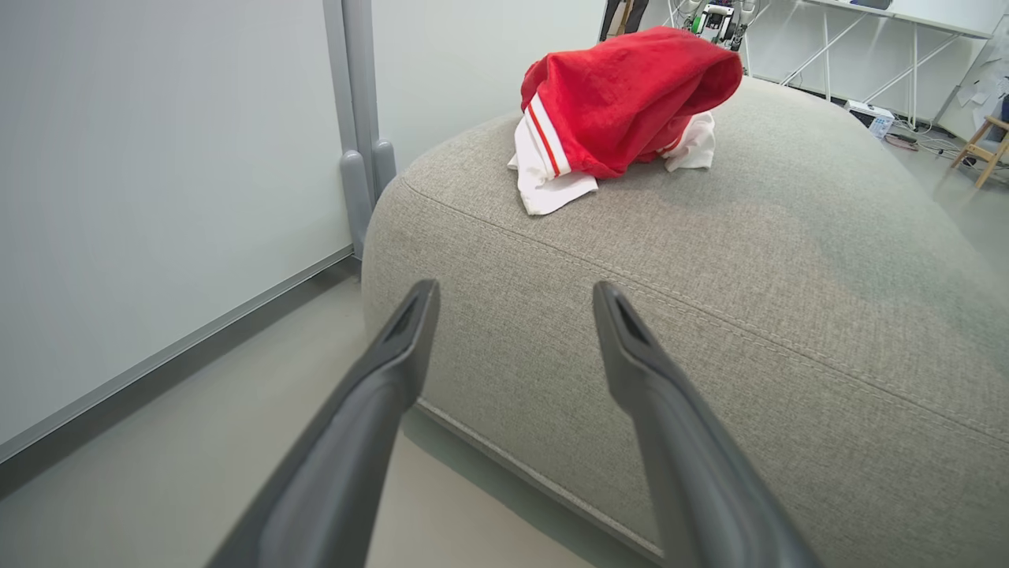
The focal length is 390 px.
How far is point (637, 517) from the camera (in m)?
0.296
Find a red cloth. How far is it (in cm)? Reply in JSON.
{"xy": [625, 89], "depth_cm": 26.0}
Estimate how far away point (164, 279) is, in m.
0.415
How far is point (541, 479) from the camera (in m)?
0.346
